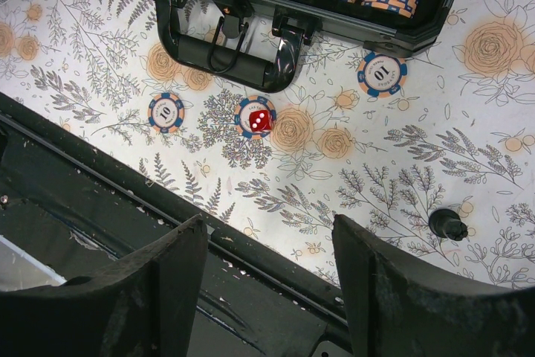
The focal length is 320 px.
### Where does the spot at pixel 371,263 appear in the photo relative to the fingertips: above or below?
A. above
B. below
B. below

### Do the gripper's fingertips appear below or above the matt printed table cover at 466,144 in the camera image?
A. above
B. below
B. below

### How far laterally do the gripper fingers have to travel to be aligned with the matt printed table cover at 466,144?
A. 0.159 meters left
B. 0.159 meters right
B. 0.159 meters right

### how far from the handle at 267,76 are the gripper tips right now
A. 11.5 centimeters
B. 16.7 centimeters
B. 16.7 centimeters

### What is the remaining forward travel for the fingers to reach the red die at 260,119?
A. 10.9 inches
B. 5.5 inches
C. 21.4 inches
B. 5.5 inches

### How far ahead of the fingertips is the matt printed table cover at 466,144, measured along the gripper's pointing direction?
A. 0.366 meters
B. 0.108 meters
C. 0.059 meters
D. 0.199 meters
B. 0.108 meters

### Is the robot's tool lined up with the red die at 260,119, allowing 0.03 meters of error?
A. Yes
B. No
B. No

